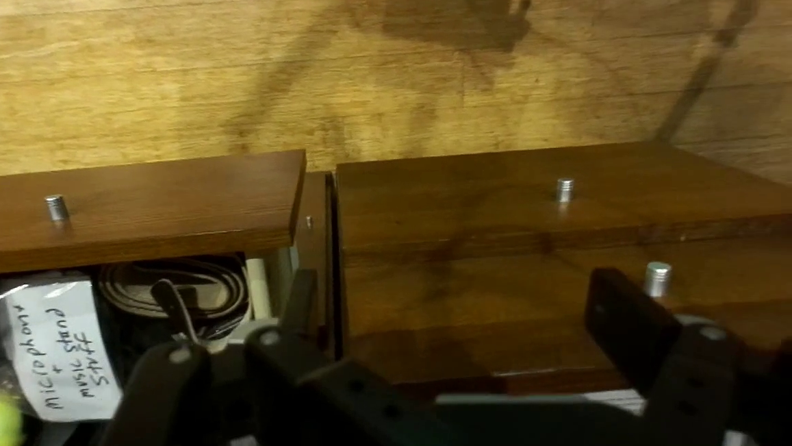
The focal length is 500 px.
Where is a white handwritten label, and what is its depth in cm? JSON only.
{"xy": [57, 353], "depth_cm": 38.4}
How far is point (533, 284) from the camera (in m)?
0.29
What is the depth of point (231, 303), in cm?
40.7
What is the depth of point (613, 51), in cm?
123.5
